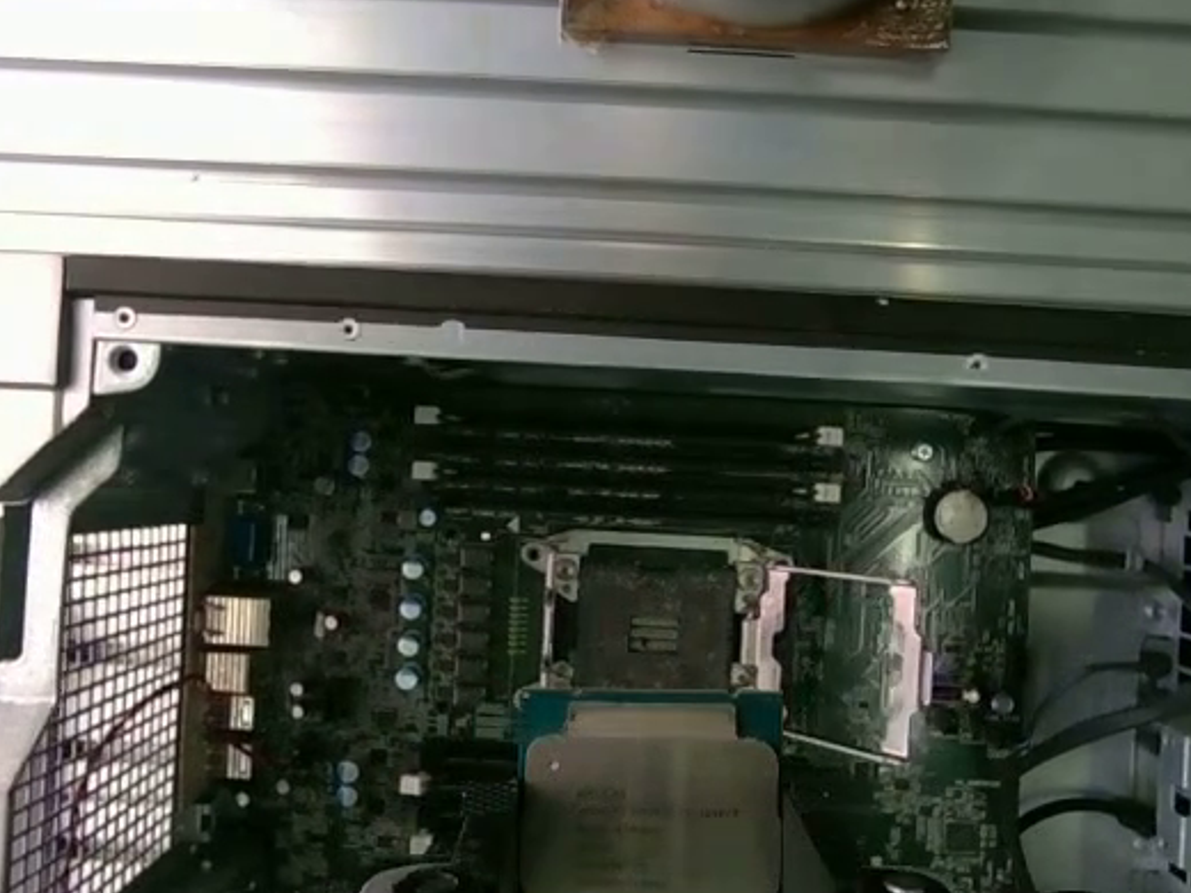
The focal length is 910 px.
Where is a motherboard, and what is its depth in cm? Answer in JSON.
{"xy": [413, 509], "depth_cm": 34.4}
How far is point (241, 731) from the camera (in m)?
0.331
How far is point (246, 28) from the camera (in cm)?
37.3
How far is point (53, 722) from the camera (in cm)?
21.4
